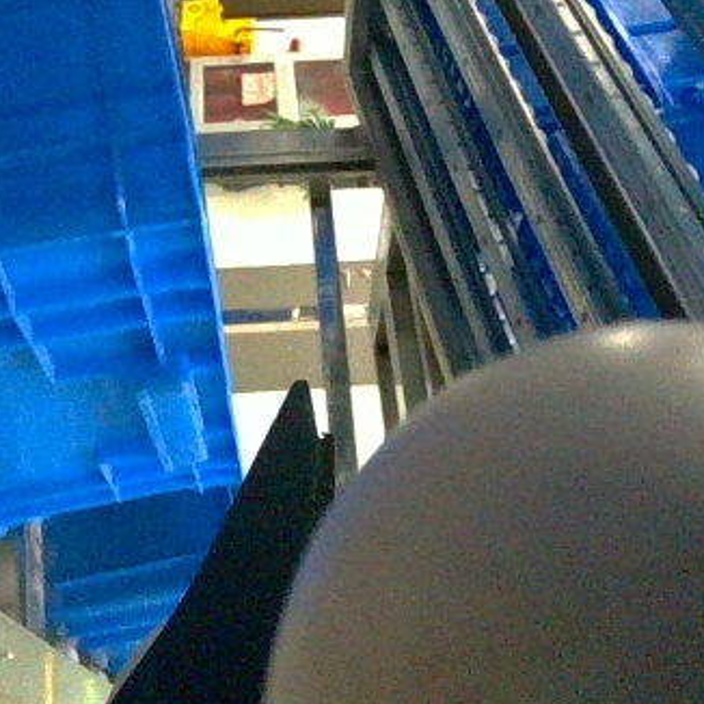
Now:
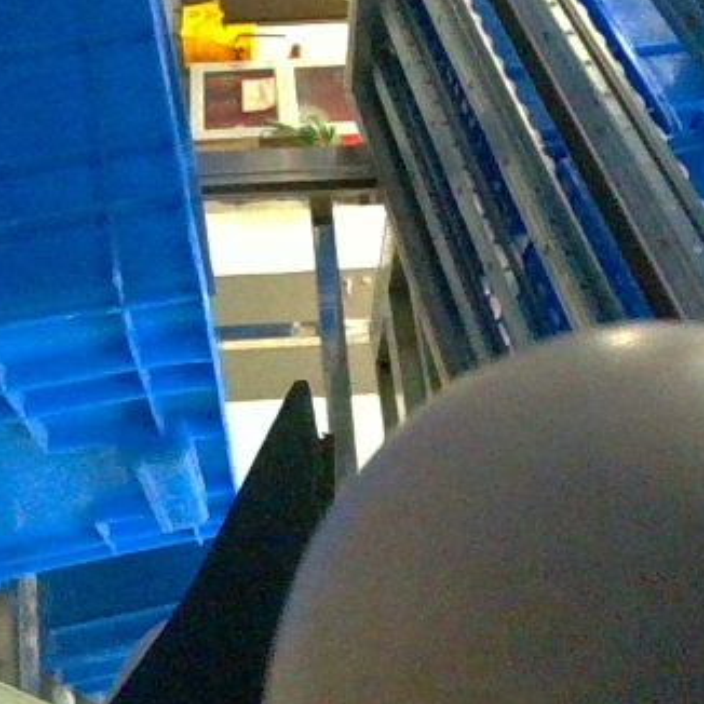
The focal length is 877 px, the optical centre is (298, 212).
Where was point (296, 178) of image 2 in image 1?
[295, 160]
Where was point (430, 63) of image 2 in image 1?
[426, 44]
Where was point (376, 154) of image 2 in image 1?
[373, 135]
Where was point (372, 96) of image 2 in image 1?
[369, 78]
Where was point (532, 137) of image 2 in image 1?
[526, 112]
